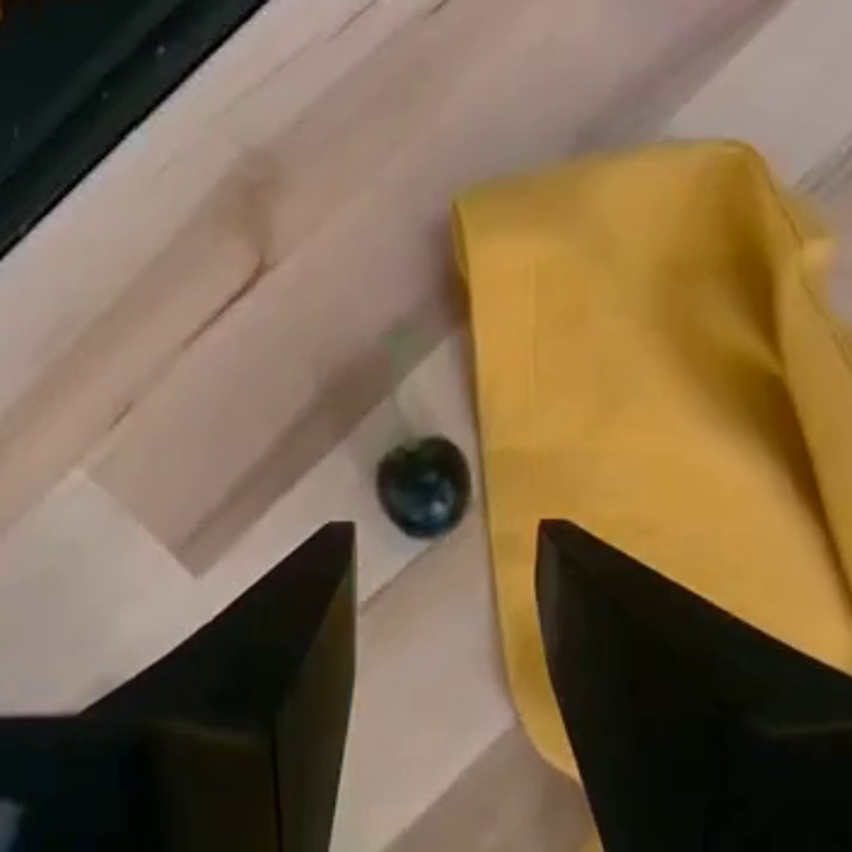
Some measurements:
Estimate the dark cherry seen at (x=423, y=469)'s real width, not how big it looks in the image. Roughly is fine.
Answer:
I'd estimate 0.02 m.
distance the dark cherry seen at (x=423, y=469) and the yellow cloth seen at (x=696, y=418)
Roughly is fine.
Answer:
Roughly 0.07 m.
